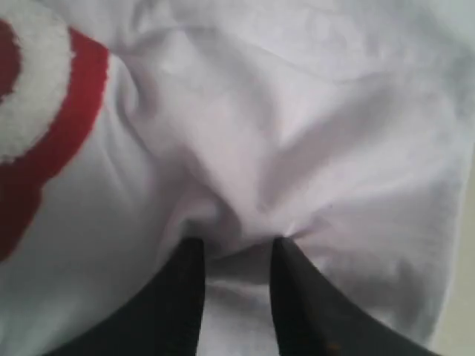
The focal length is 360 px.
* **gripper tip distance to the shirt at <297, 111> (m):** 0.056
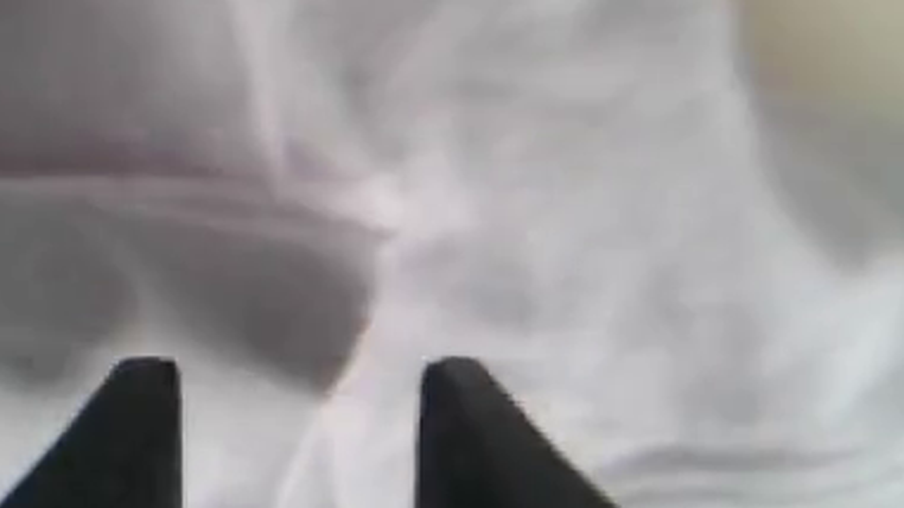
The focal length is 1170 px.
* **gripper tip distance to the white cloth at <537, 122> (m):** 0.041
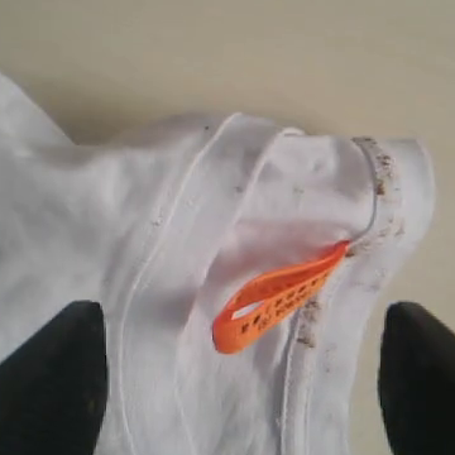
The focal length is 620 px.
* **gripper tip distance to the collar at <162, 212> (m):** 0.067
